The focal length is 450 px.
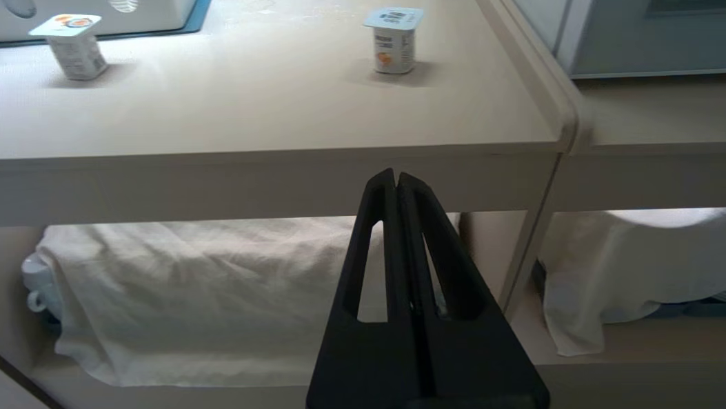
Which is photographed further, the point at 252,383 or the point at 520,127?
the point at 252,383

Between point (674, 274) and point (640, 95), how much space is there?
0.414 m

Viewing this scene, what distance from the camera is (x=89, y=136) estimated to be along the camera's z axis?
468 millimetres

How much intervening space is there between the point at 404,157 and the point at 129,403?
29.55 inches

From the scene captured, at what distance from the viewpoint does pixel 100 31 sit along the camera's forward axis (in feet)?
2.104

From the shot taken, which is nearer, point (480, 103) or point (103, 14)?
point (480, 103)

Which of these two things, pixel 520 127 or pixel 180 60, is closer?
pixel 520 127

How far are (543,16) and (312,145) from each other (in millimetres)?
349

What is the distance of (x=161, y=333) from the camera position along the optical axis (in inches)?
31.93

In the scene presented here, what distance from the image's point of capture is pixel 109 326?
2.625 ft

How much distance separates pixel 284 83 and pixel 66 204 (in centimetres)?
27.7

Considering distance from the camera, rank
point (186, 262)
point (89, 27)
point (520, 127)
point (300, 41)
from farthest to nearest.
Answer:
point (186, 262) > point (300, 41) > point (89, 27) > point (520, 127)

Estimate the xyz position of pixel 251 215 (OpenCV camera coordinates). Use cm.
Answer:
(-12.6, 1.2, 50.4)

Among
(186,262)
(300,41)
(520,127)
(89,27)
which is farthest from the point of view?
(186,262)

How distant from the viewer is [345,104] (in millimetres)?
500

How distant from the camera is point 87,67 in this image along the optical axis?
1.802 ft

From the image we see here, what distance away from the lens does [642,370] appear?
2.696 ft

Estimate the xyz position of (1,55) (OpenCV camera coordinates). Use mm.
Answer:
(-506, -208, 618)

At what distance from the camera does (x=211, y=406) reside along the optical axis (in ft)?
2.764

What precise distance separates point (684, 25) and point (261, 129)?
459mm

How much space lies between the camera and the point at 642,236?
2.364 feet

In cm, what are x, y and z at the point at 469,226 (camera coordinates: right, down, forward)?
(18.7, 3.9, 79.3)

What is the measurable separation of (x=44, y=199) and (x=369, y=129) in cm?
36.0
